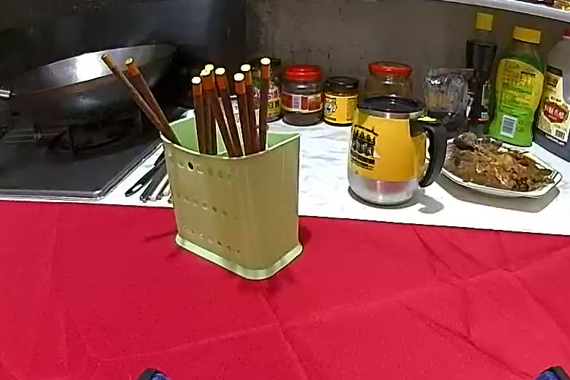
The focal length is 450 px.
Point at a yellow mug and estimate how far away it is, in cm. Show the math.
Position in the image: (388, 136)
Endpoints: (349, 147), (445, 154)
Size in the image = √((445 - 349)² + (154 - 147)²) = 96 px
True size ≈ 12.3 cm
Distance from the camera = focal length · true size / size in the image = 450 · 12.3 / 96 = 57.7 cm
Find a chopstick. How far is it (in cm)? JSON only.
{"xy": [160, 123], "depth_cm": 39.5}
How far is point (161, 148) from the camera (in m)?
0.75
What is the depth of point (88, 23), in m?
0.80
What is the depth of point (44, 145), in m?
0.73
